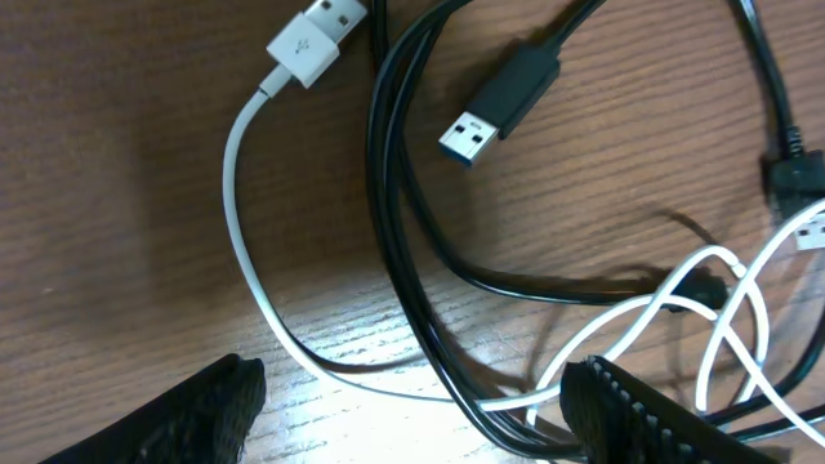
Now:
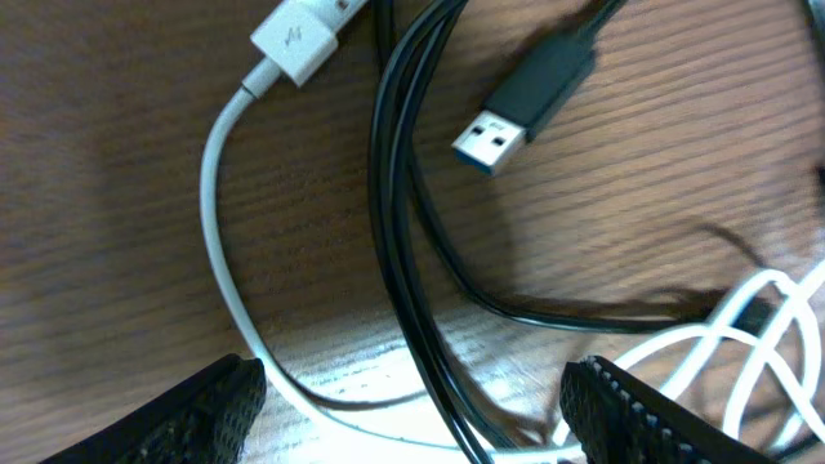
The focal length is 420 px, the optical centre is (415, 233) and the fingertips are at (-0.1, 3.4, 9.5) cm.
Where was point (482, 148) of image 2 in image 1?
[463, 144]
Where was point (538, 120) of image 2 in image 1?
[510, 121]
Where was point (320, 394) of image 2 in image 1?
[324, 358]
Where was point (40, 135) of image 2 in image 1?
[88, 130]
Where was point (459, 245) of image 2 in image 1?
[446, 227]
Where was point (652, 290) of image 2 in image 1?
[618, 268]
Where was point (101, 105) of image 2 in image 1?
[140, 106]
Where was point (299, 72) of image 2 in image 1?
[307, 77]
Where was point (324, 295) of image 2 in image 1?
[327, 271]
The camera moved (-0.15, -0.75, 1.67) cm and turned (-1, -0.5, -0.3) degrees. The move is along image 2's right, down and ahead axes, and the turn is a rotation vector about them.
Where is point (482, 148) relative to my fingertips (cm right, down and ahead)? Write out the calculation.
In image 1: (463, 144)
Lens distortion: small
Corrected for the turn = (463, 144) rotated by (1, 0.5, 0.3) degrees = (467, 136)
Parallax in x = 467 − 482 = -15 px
Pixels from centre = 467 − 415 = 52 px
Depth = (focal length × move right − pixels from centre × move ahead) ÷ parallax = (420 × (-0.15) − 52 × 1.67) ÷ (-15) = (-63 − 86.84) ÷ (-15) = -149.84 ÷ (-15) = 10.0 cm
Right of the camera = (x − centre x) × depth ÷ focal length = (482 − 415) × 10.0 ÷ 420 = 1.6 cm
Down from the camera = (y − centre y) × depth ÷ focal length = (148 − 233) × 10.0 ÷ 420 = -2.0 cm
Offset = (right, down, depth) − fingertips = (1.6, -2.0, 10.0) − (-0.1, 3.4, 9.5) = (1.7, -5.4, 0.5) cm
Is that point where the fingertips would close? no
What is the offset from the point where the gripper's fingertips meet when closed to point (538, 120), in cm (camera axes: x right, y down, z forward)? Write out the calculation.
In image 1: (510, 121)
Lens distortion: small
Corrected for the turn = (510, 121) rotated by (1, 0.5, 0.3) degrees = (515, 113)
Parallax in x = 515 − 538 = -23 px
Pixels from centre = 515 − 415 = 100 px
Depth = (focal length × move right − pixels from centre × move ahead) ÷ parallax = (420 × (-0.15) − 100 × 1.67) ÷ (-23) = (-63 − 167) ÷ (-23) = -230 ÷ (-23) = 10.0 cm
Right of the camera = (x − centre x) × depth ÷ focal length = (538 − 415) × 10.0 ÷ 420 = 2.9 cm
Down from the camera = (y − centre y) × depth ÷ focal length = (120 − 233) × 10.0 ÷ 420 = -2.7 cm
Offset = (right, down, depth) − fingertips = (2.9, -2.7, 10.0) − (-0.1, 3.4, 9.5) = (3.0, -6.1, 0.5) cm
Is that point where the fingertips would close? no
